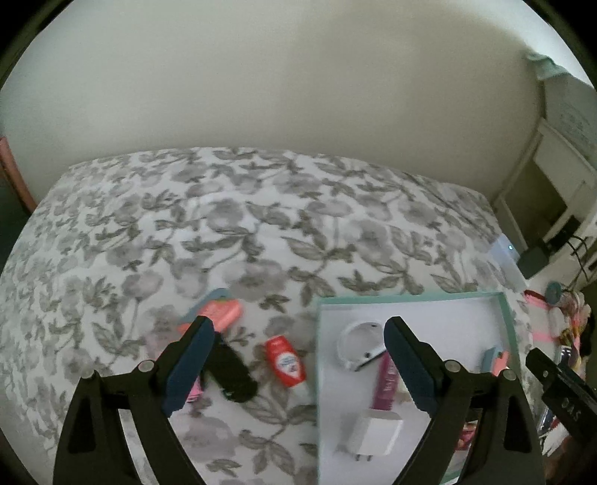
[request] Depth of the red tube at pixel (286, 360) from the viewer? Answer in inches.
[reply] Roughly 7.9 in.
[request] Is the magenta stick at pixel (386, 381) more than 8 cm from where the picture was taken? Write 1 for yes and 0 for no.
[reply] 1
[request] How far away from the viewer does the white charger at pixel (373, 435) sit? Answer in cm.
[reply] Estimated at 15.1 cm.
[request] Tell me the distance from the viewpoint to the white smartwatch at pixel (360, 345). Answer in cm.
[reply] About 22.6 cm from the camera.
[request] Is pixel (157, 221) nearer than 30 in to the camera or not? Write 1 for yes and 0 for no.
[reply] 1
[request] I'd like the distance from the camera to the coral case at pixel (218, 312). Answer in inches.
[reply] Maybe 8.7 in.
